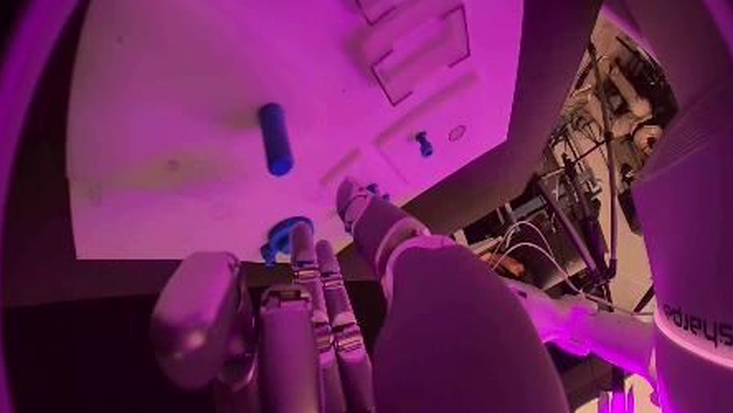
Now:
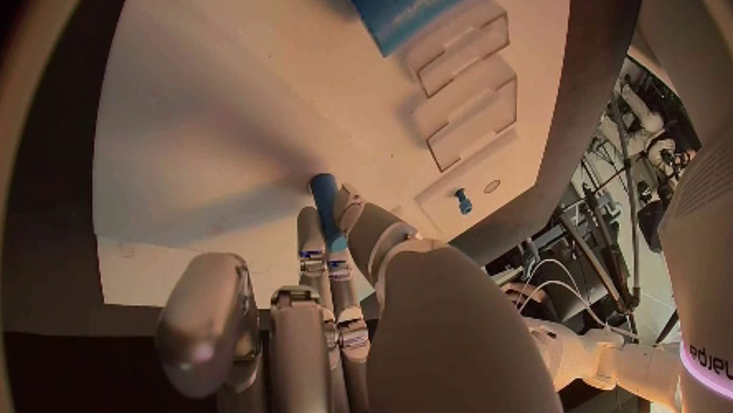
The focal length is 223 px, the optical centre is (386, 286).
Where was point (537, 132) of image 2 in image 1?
[502, 79]
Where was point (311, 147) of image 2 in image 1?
[262, 81]
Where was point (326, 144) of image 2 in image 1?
[276, 78]
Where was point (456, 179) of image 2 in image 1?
[415, 120]
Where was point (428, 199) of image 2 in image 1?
[387, 140]
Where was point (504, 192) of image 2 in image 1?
[472, 143]
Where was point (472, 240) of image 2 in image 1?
[445, 199]
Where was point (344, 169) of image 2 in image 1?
[296, 104]
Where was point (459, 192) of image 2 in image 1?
[420, 135]
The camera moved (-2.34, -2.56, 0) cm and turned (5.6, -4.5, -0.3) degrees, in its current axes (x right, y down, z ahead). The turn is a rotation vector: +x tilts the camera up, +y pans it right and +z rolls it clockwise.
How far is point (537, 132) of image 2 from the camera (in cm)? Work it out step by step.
Match in image 1: (502, 79)
Lens distortion: too large to triangulate
Estimated depth ≈ 18.2 cm
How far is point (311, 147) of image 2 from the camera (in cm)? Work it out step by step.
Match in image 1: (262, 81)
Lens distortion: too large to triangulate
Estimated depth ≈ 11.9 cm
